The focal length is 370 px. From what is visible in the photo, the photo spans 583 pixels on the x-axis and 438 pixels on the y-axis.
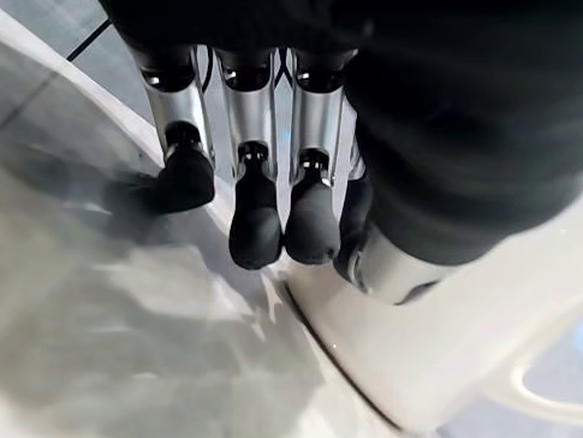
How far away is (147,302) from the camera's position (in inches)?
3.50

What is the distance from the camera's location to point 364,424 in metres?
0.161

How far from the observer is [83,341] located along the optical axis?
64mm

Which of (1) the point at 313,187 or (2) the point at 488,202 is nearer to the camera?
(2) the point at 488,202

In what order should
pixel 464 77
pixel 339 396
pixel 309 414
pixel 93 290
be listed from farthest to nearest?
pixel 339 396 → pixel 309 414 → pixel 93 290 → pixel 464 77

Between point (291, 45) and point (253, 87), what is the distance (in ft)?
0.192

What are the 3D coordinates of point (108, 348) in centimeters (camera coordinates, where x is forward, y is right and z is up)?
(6.8, -3.3, -2.3)

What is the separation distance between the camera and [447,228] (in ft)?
0.265

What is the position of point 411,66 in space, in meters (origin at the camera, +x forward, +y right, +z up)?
(0.056, 0.018, 0.023)

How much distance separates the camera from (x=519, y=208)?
0.071 meters

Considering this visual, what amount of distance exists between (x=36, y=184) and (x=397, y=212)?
82mm

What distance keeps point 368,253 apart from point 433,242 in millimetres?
28

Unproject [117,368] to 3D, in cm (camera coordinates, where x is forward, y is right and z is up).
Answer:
(6.6, -3.0, -2.6)

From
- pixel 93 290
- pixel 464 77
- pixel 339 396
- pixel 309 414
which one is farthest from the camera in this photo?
pixel 339 396

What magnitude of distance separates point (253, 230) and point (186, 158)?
3.5 centimetres

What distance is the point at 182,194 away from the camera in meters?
0.130

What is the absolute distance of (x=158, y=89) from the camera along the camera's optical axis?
12.6cm

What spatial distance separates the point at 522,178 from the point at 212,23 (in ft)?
0.203

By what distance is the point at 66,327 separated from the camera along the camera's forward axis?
0.063m

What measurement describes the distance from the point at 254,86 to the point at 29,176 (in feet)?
0.248

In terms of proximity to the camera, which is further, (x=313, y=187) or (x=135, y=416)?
(x=313, y=187)

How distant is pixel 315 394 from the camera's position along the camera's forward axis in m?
0.139
